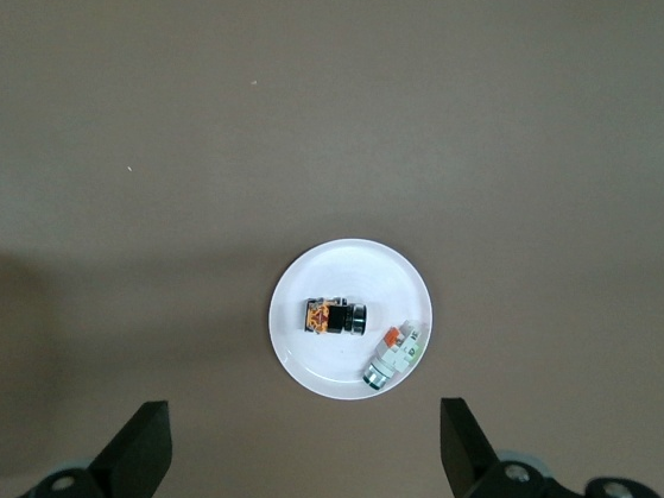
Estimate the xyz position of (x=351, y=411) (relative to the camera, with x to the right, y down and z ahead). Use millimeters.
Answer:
(22, 192, 544)

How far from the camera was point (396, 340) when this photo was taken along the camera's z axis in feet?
1.68

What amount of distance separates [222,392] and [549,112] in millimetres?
499

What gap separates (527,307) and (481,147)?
0.20 metres

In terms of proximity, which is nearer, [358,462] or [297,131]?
[297,131]

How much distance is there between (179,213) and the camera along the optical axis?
0.51 meters

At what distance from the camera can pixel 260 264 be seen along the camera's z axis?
52.3cm

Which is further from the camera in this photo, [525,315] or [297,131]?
[525,315]

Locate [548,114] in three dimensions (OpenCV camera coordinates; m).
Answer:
(0.251, -0.156, 0.527)

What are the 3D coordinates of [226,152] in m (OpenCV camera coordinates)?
(-0.117, -0.107, 0.510)

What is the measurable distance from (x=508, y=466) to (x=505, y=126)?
0.49 metres

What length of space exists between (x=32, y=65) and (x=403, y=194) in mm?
428

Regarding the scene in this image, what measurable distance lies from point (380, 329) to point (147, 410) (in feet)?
1.35

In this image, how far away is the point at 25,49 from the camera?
1.599ft

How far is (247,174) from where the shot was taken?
1.684ft

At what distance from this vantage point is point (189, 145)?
50.7cm

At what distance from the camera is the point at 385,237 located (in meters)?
0.53

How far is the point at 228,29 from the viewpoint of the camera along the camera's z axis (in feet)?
1.63

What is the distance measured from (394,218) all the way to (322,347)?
0.560 ft

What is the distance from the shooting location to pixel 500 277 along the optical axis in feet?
1.77

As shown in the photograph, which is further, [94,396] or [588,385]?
[588,385]
